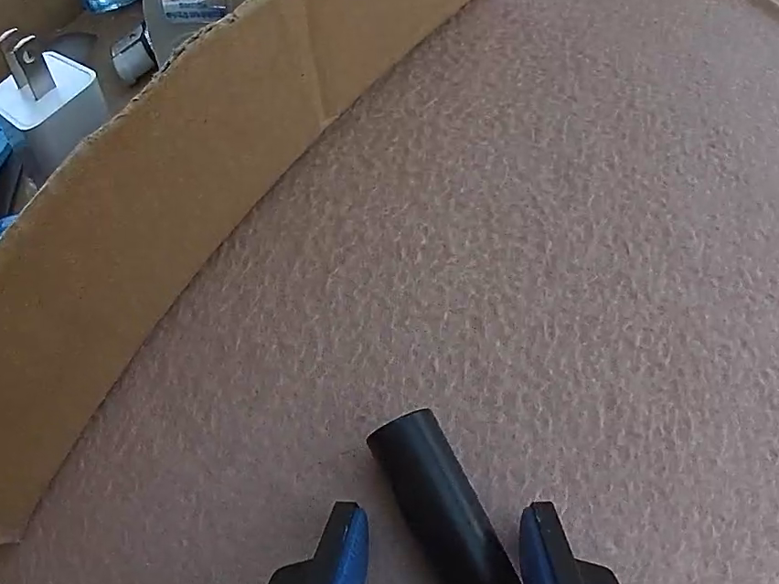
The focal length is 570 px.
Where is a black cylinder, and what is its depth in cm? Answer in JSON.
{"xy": [441, 506], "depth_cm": 11.6}
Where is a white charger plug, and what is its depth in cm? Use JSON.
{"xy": [50, 102], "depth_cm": 9.9}
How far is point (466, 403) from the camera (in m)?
0.136
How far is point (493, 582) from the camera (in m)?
0.113
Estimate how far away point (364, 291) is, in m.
0.143
